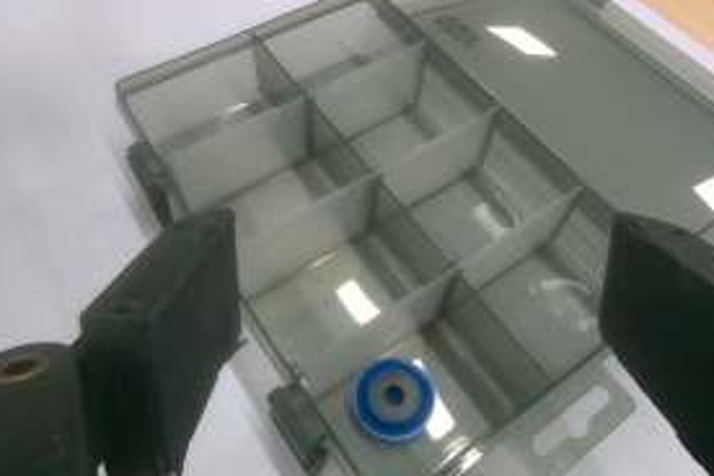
Prompt: Say the depth of the small blue disc. In millimeters, please.
Response: 203 mm

Prompt: how wide the small blue disc is in millimeters?
Response: 28 mm

